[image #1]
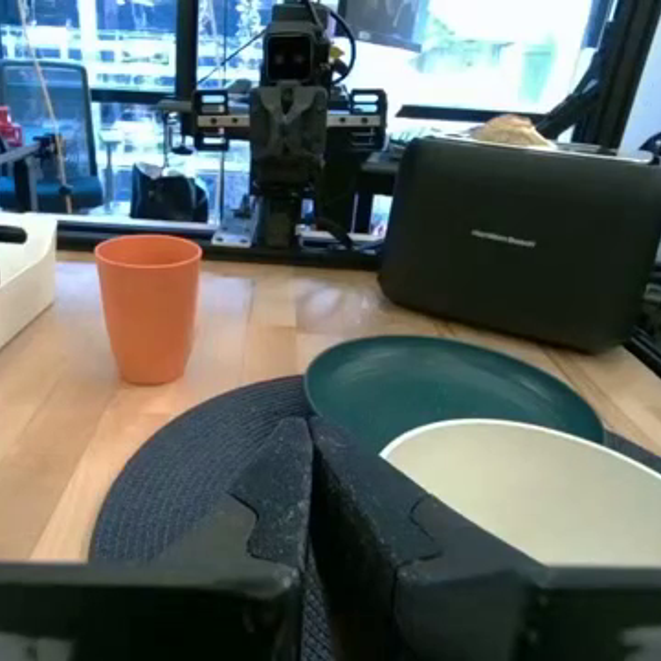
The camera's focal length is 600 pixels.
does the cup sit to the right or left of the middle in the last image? left
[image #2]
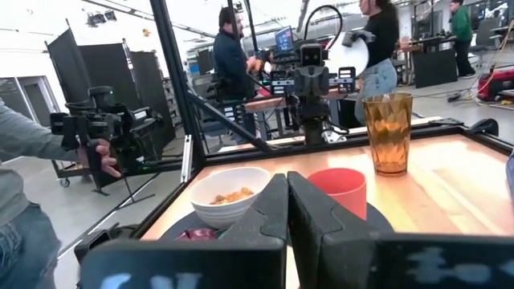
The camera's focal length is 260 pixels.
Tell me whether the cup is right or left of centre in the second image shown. right
